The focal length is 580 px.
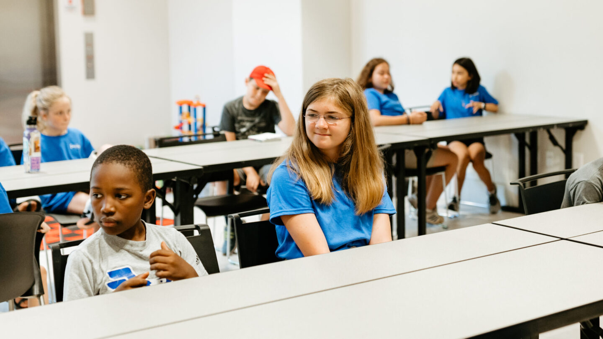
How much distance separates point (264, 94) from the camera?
4.09 m

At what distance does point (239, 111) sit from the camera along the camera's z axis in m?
4.18

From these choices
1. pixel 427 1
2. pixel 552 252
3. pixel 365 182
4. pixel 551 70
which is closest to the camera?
pixel 552 252

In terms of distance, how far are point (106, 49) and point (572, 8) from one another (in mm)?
4359

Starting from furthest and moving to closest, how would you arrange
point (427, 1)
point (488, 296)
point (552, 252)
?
point (427, 1), point (552, 252), point (488, 296)

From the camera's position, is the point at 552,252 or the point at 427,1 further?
the point at 427,1

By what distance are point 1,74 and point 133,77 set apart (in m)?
1.25

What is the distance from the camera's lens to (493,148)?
5043 mm

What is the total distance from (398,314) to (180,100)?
5.73 m

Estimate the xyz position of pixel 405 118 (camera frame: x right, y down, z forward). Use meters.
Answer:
(0.78, -0.38, 4.32)

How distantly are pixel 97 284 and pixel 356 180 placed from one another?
803mm

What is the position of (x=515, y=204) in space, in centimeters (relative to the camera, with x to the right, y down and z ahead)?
(180, 30, 486)

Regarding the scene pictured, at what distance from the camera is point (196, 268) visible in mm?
1591

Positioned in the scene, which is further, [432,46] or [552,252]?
[432,46]

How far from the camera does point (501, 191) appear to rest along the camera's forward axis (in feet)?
16.3

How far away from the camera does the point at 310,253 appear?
1.65m

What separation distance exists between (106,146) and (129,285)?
225 centimetres

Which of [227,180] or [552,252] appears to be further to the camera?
[227,180]

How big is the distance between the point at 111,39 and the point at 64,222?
344 cm

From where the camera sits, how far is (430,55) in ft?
17.7

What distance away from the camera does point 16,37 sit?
18.5 ft

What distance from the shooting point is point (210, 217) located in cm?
327

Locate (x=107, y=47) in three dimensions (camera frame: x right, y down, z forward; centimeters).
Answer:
(-201, -126, 596)
